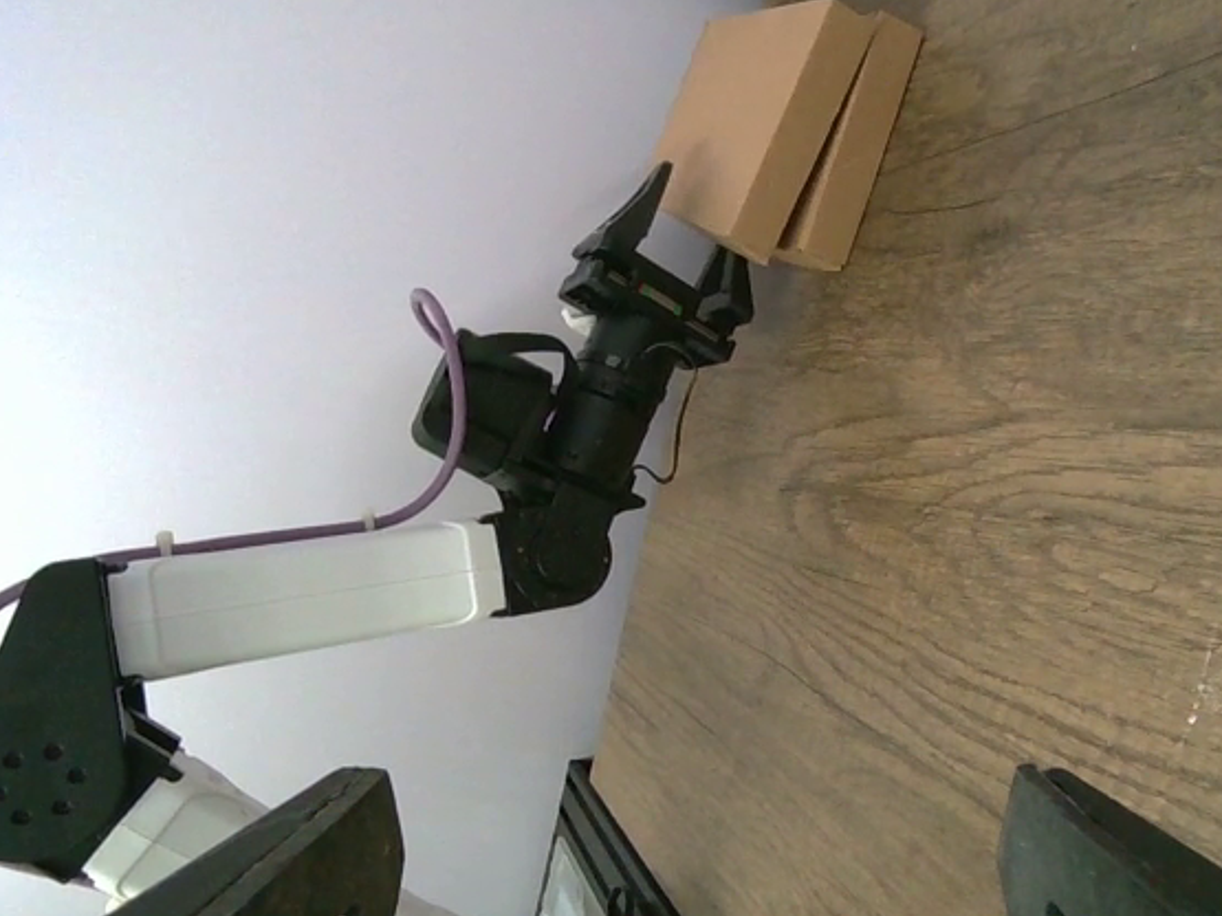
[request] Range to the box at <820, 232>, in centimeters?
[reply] Roughly 49 cm.
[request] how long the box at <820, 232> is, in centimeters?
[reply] Roughly 14 cm.
